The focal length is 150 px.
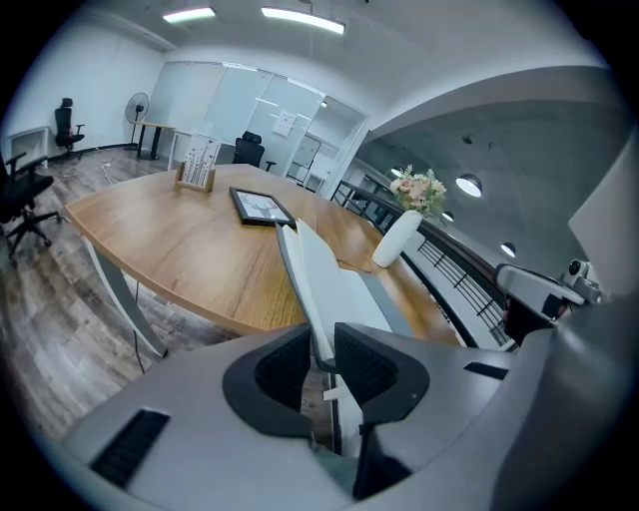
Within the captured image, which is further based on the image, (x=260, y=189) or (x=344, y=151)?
(x=344, y=151)

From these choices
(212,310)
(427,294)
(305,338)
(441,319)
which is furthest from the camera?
(427,294)

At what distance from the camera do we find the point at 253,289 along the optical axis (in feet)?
0.622

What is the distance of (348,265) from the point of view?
15.02 inches

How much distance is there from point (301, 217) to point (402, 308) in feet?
1.352

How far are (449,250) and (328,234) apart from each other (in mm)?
567

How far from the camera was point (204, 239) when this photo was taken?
0.213m

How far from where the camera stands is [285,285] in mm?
224

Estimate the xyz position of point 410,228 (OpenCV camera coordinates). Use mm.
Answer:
(269, -74, 407)

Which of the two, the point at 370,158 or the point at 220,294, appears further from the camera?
the point at 370,158

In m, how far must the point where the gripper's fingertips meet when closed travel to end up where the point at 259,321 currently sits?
0.095

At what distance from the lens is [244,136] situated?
2062 millimetres

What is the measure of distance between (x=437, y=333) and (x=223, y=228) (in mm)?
560

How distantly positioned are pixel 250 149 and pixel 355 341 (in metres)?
3.005

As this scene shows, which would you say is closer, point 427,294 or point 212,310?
point 212,310

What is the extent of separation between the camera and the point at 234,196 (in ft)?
1.203

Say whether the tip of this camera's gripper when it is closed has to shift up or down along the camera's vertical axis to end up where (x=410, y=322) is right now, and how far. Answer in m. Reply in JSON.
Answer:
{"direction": "down", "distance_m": 0.106}

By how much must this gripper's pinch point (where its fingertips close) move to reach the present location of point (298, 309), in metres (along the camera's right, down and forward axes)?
(-0.039, 0.025, 0.088)

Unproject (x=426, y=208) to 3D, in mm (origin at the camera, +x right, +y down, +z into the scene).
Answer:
(304, -128, 370)

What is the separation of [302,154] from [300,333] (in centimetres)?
485.9

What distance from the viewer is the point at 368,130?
2.577 meters

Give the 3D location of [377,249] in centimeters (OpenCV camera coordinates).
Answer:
(19.1, -1.3, 48.3)

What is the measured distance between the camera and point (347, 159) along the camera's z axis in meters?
2.899

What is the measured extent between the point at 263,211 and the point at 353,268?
283 millimetres

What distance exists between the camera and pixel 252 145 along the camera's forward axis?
2.137 m

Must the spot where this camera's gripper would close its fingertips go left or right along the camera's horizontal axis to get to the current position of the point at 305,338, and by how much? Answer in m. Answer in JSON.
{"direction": "left", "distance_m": 0.019}

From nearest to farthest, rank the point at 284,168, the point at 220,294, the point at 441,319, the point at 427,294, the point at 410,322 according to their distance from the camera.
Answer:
the point at 220,294 < the point at 410,322 < the point at 441,319 < the point at 427,294 < the point at 284,168
